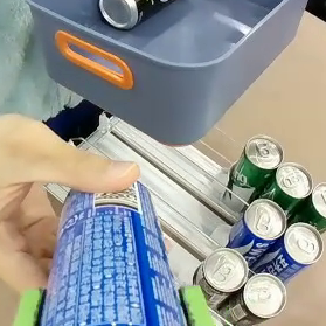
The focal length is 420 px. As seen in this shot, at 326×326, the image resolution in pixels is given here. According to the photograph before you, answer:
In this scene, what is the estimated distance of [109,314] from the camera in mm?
106

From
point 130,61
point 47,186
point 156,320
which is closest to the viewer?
point 156,320

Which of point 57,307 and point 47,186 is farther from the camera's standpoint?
point 47,186

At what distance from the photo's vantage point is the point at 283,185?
508mm

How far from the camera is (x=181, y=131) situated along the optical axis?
1.156 feet

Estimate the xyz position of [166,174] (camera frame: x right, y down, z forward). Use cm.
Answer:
(0.6, 1.8, 65.5)

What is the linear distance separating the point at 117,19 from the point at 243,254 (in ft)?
1.04

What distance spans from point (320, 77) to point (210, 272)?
1.783 ft

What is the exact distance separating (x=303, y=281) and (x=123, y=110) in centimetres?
40.3

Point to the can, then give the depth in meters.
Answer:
[111,285], 0.118 meters

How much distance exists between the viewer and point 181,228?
1.998 ft

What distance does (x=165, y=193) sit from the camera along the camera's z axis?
0.64 m

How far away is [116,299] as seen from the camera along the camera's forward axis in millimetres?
113

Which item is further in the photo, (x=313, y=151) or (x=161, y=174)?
(x=313, y=151)

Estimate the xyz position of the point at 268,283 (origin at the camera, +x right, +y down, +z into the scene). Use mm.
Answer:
(122, 135, 457)

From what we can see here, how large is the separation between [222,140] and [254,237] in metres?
0.26

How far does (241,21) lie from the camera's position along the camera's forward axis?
468mm

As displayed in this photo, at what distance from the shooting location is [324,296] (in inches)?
23.07
